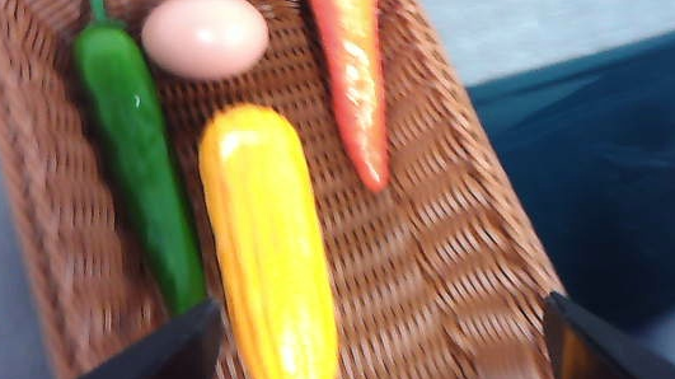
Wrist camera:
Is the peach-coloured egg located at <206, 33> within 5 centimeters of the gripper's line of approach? nope
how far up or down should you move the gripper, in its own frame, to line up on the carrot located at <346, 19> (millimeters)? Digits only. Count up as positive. 42
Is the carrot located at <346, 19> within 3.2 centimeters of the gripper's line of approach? nope
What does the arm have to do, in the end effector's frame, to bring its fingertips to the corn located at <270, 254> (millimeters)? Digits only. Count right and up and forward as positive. [-49, -45, 108]
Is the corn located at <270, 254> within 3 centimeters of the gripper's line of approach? nope
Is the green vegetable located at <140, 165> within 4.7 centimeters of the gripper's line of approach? nope
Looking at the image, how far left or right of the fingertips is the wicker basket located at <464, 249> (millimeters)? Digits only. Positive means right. 38
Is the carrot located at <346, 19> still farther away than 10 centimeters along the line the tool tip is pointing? yep
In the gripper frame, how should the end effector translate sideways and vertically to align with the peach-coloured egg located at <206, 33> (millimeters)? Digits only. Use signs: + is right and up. [-87, 36]
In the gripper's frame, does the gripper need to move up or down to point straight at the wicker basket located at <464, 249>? down
